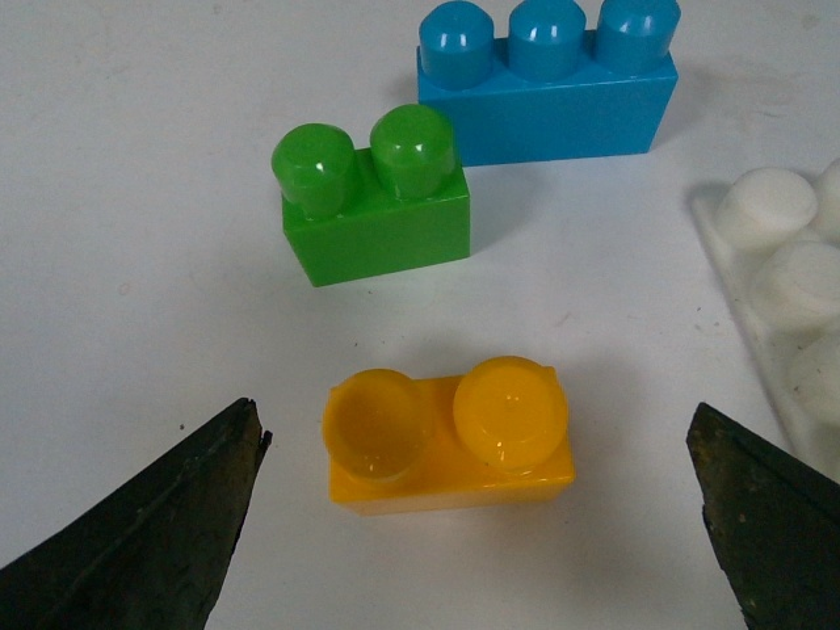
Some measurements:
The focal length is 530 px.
- Which of the green two-stud brick at (383, 209) or the small orange-yellow plastic two-stud block at (479, 439) survives longer if the picture is cropped upward from its bottom?
1) the green two-stud brick 2) the small orange-yellow plastic two-stud block
- 1) the green two-stud brick
- A scan reads the image's pixels row by row starting from the top. Which does it reach first, the green two-stud brick at (383, 209) or the small orange-yellow plastic two-stud block at (479, 439)?
1) the green two-stud brick 2) the small orange-yellow plastic two-stud block
- 1) the green two-stud brick
